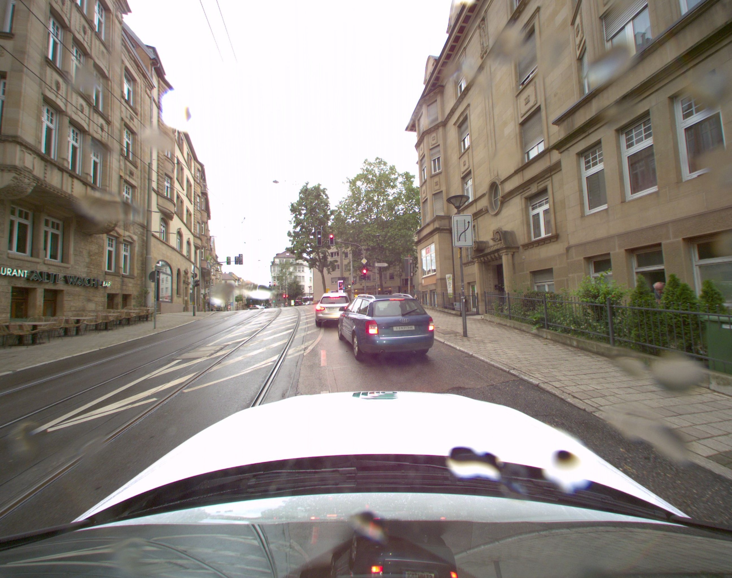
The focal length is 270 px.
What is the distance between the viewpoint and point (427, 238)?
19929mm

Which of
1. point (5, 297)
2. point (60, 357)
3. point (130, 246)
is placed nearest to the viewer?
point (60, 357)

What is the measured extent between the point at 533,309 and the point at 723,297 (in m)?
3.84

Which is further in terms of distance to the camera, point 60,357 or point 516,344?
point 60,357

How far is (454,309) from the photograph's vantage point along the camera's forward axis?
17739mm

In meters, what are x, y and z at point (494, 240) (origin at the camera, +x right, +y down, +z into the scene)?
(6.30, -2.36, 14.02)

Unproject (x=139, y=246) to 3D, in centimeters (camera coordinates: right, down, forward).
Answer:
(-1505, -263, 1783)

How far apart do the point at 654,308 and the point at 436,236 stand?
14.3 m

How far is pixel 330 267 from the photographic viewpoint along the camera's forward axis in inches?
2110

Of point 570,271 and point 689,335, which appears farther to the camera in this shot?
point 570,271

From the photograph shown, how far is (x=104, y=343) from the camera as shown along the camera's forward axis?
32.6 feet

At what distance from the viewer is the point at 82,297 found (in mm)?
12865

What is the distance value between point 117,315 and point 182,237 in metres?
15.9

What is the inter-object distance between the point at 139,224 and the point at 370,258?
3006cm

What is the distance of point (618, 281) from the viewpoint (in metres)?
7.19

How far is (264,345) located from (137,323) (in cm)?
1276

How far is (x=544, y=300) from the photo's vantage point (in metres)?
7.75

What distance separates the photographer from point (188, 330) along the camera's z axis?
12931 mm

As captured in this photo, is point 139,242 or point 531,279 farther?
point 139,242

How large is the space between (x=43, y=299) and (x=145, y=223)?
30.0 feet

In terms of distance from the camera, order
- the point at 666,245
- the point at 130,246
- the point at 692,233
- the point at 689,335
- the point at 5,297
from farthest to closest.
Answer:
the point at 130,246 → the point at 5,297 → the point at 666,245 → the point at 692,233 → the point at 689,335

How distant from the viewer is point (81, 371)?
20.4 feet

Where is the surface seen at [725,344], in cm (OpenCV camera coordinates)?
(517, 82, 399)
